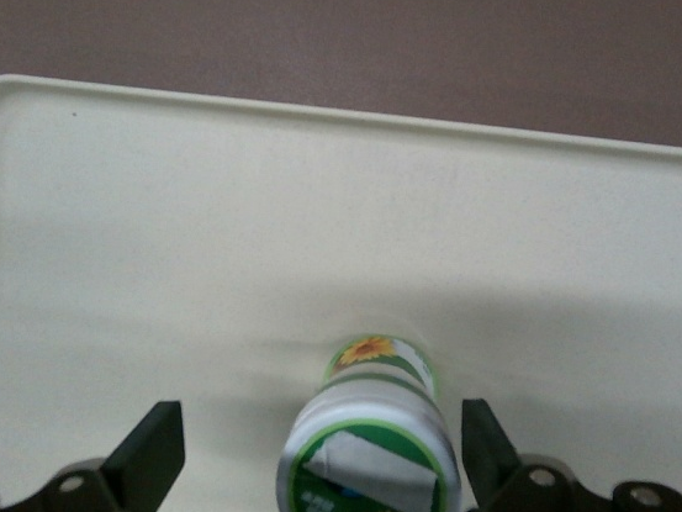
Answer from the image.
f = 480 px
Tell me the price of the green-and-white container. I can't tell its price from the photo.
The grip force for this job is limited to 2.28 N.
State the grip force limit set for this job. The grip force limit is 2.28 N.
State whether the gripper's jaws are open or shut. The gripper's jaws are open.
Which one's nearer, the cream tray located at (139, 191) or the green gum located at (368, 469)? the green gum
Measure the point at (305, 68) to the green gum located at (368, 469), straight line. about 17.1 cm
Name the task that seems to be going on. Picking up a green-and-white container
